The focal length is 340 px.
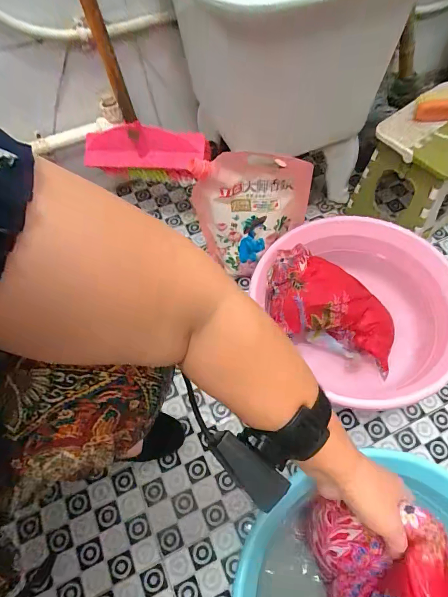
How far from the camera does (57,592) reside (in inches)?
17.96

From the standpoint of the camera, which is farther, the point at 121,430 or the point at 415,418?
the point at 415,418

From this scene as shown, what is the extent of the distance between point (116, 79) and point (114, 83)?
0.011 metres

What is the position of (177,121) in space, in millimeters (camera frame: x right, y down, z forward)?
(-88, -363, 810)

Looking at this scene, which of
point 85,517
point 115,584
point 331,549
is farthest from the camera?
point 85,517

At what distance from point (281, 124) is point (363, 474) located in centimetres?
62.5

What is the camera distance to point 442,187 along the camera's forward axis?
1.974ft

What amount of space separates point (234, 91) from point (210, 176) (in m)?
0.185

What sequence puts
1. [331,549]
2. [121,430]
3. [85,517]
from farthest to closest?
[85,517]
[331,549]
[121,430]

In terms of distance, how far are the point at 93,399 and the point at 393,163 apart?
2.213ft

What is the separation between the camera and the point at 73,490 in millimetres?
522

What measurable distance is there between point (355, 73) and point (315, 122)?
9.9 centimetres

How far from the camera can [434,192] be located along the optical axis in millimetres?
608

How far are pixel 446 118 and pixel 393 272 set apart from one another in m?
0.294

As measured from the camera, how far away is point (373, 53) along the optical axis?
57.5 cm

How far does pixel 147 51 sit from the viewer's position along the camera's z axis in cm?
72.8

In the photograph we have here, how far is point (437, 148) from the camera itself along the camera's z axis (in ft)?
1.936

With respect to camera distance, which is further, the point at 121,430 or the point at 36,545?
the point at 36,545

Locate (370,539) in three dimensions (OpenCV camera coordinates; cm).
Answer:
(14.1, 23.3, 27.3)

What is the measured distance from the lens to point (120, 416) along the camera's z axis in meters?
0.250

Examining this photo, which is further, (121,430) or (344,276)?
(344,276)

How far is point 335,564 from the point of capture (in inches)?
12.00

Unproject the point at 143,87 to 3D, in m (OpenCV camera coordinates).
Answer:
(-0.153, -0.416, 0.795)
